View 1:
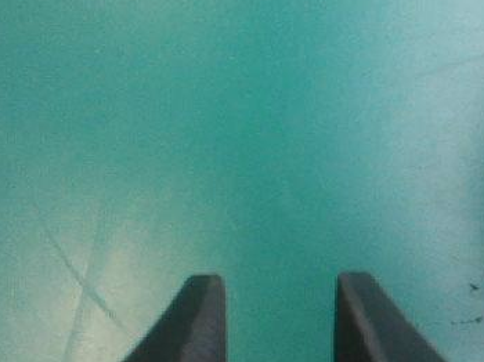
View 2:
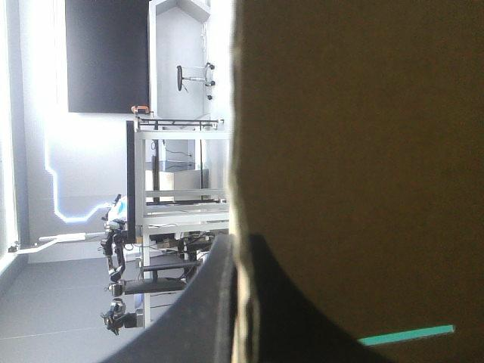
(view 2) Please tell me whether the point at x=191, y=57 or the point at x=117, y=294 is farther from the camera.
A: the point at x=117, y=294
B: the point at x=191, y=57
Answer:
B
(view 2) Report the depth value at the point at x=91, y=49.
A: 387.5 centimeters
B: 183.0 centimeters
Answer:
A
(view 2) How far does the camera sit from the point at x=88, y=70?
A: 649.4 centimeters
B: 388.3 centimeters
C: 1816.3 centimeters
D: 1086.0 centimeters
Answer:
B
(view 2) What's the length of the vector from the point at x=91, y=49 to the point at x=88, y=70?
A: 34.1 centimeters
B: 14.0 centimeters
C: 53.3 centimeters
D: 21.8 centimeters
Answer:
D
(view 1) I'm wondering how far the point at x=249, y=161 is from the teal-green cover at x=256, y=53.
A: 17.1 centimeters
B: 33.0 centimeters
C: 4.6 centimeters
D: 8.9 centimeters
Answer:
C
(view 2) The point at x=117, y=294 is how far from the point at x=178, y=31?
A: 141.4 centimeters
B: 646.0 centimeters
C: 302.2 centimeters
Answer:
C
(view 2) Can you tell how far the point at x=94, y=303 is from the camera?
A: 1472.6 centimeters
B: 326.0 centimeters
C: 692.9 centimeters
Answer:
B
